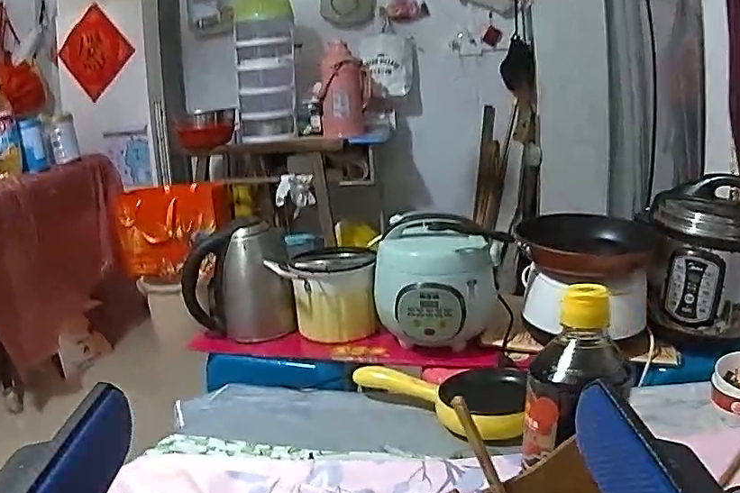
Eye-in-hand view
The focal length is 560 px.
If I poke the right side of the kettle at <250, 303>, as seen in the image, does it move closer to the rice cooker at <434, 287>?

no

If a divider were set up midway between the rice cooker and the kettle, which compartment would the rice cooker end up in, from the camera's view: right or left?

right

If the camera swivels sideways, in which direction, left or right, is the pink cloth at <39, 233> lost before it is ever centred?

right

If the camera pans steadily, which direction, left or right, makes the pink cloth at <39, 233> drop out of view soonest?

right

